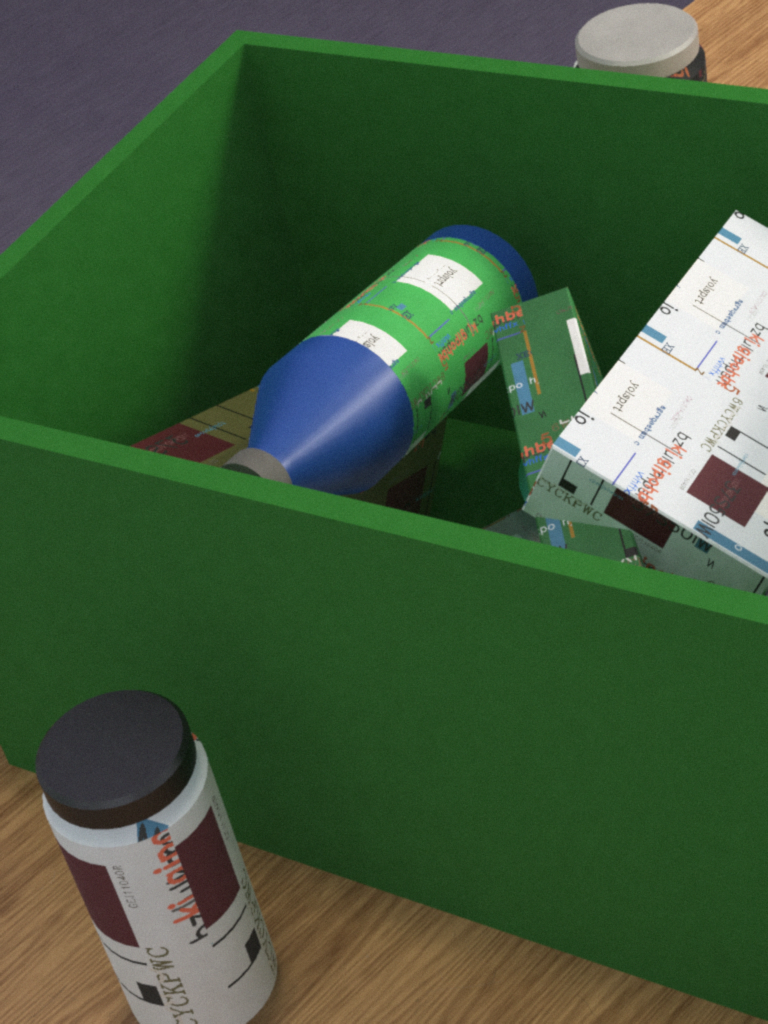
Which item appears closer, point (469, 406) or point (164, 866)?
point (164, 866)

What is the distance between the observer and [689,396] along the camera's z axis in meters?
0.751

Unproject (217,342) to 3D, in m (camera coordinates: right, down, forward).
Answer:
(-0.083, -0.085, 0.989)

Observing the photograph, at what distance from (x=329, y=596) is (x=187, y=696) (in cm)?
12.2

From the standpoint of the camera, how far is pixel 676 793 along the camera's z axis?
2.263 ft

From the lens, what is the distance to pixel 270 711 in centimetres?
78.5

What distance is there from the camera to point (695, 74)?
3.647ft

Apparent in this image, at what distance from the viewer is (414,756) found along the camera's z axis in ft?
2.479

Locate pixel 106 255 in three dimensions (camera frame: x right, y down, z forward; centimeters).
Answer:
(-12.6, -11.6, 89.5)

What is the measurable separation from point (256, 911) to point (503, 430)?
351mm

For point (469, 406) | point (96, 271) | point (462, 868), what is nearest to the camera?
point (462, 868)

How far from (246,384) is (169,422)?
0.067 meters

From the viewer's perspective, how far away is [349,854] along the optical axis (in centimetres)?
82.9

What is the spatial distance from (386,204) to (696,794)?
1.319 feet

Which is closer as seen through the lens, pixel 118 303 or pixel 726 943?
pixel 726 943

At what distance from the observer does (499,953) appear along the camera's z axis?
2.631 ft

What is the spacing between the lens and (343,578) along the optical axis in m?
0.702
